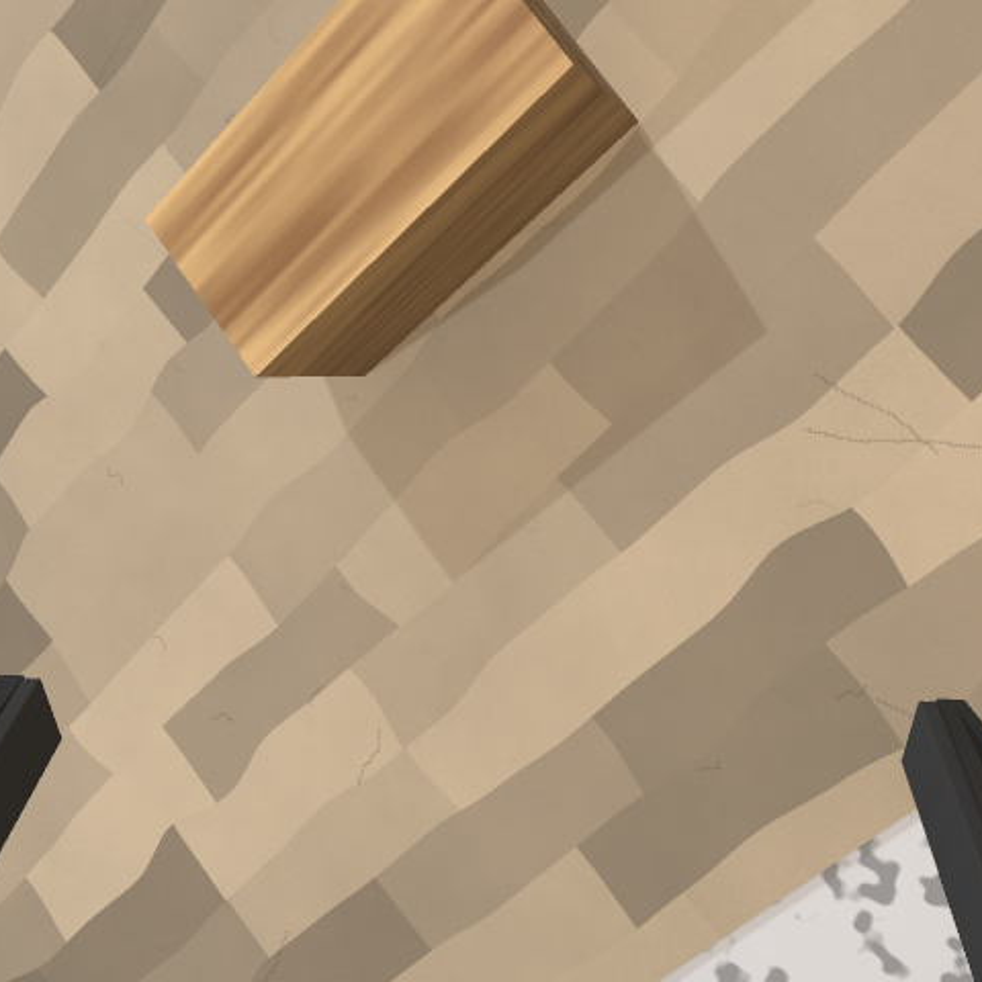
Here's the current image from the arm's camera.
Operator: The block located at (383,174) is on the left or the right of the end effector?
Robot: left
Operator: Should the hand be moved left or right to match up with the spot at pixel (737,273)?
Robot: right
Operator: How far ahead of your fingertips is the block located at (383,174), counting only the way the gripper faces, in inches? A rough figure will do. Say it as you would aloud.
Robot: four inches
